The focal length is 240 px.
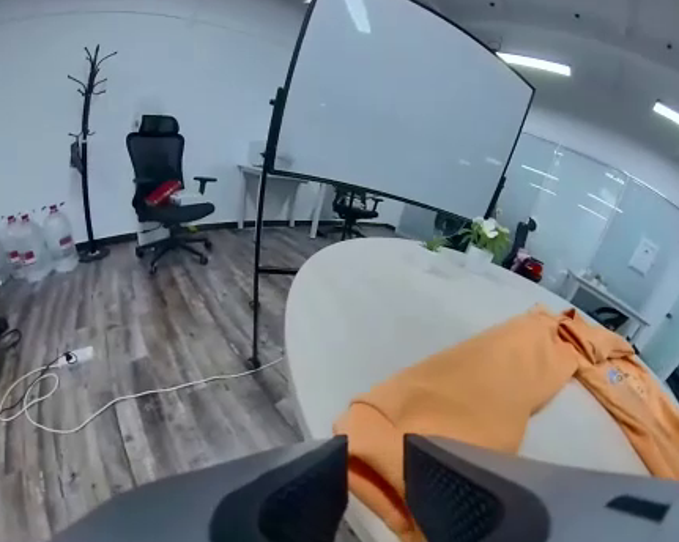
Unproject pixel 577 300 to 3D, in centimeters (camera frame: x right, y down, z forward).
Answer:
(345.3, 25.6, 247.6)

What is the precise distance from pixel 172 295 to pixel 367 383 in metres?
1.685

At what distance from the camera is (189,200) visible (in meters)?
1.766

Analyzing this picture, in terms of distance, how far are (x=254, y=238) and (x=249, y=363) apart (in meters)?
1.836

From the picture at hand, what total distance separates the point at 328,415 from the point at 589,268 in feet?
13.719

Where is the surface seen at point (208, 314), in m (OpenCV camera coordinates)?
(-0.789, 0.234, 1.342)

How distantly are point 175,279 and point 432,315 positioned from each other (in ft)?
6.101

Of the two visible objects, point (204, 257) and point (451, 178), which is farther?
point (204, 257)

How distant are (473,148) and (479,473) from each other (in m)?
1.402

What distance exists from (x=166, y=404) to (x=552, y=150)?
483.4 centimetres

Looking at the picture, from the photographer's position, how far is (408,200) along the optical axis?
1.149 m

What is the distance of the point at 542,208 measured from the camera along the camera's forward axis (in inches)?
111.42

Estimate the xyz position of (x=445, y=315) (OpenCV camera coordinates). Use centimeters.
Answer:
(15.6, 6.3, 32.4)

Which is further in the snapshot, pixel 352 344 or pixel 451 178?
pixel 451 178

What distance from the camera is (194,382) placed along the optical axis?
2.947 feet

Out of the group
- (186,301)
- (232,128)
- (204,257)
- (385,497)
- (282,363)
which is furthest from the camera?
(232,128)

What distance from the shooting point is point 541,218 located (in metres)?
2.861

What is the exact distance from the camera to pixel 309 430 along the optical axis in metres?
0.135

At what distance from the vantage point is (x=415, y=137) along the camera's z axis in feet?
3.312

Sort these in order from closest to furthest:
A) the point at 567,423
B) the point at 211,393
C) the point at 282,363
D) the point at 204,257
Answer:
the point at 567,423 → the point at 211,393 → the point at 282,363 → the point at 204,257

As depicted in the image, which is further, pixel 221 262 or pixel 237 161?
pixel 237 161

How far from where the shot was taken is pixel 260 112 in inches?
96.35

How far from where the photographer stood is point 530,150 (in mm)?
2863
